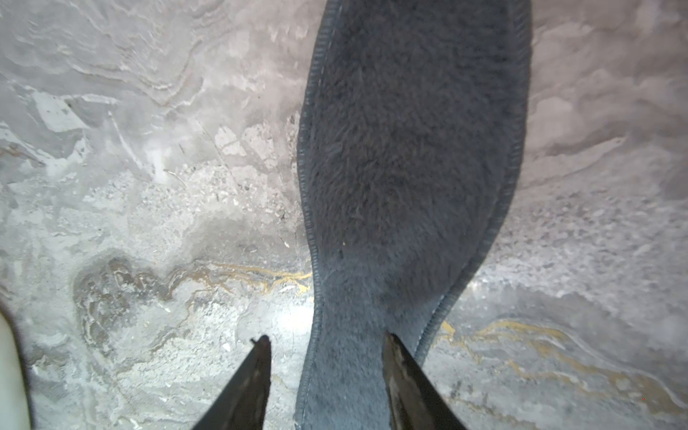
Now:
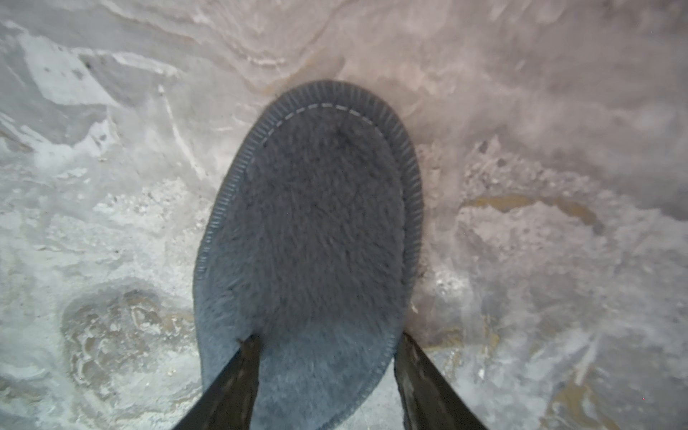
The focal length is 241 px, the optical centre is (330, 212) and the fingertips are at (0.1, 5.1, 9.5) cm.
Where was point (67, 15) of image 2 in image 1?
[55, 77]
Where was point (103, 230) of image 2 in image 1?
[90, 215]
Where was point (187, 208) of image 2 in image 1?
[136, 190]
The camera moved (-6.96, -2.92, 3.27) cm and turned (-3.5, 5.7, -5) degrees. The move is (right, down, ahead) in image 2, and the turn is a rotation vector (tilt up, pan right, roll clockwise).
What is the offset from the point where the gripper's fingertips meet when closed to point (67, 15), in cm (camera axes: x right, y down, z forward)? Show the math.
Same point in image 1: (55, 77)
Lens distortion: small
Corrected for the turn = (55, 77) rotated by (3.5, -5.7, 5) degrees = (-6, 7)
Parallax in x = -6 − 67 = -73 px
Pixels from centre = -6 − 330 = -336 px
Depth = (focal length × move right − pixels from centre × move ahead) ÷ parallax = (241 × (-6.96) − (-336) × 3.27) ÷ (-73) = (-1677.36 − (-1098.72)) ÷ (-73) = -578.64 ÷ (-73) = 7.9 cm
Right of the camera ≈ -8.6 cm
Down from the camera ≈ -6.1 cm
From the fingertips = (right, down, depth) − fingertips = (-8.6, -6.1, 7.9) − (0.1, 5.1, 9.5) = (-8.7, -11.2, -1.6) cm
Between the fingers? no
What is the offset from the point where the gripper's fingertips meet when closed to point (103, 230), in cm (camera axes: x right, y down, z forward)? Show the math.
Same point in image 1: (90, 215)
Lens distortion: small
Corrected for the turn = (90, 215) rotated by (3.5, -5.7, 5) degrees = (37, 175)
Parallax in x = 37 − 103 = -66 px
Pixels from centre = 37 − 330 = -293 px
Depth = (focal length × move right − pixels from centre × move ahead) ÷ parallax = (241 × (-6.96) − (-293) × 3.27) ÷ (-66) = (-1677.36 − (-958.11)) ÷ (-66) = -719.25 ÷ (-66) = 10.9 cm
Right of the camera = (x − centre x) × depth ÷ focal length = (103 − 330) × 10.9 ÷ 241 = -10.3 cm
Down from the camera = (y − centre y) × depth ÷ focal length = (230 − 212) × 10.9 ÷ 241 = 0.8 cm
From the fingertips = (right, down, depth) − fingertips = (-10.3, 0.8, 10.9) − (0.1, 5.1, 9.5) = (-10.4, -4.3, 1.4) cm
Between the fingers? no
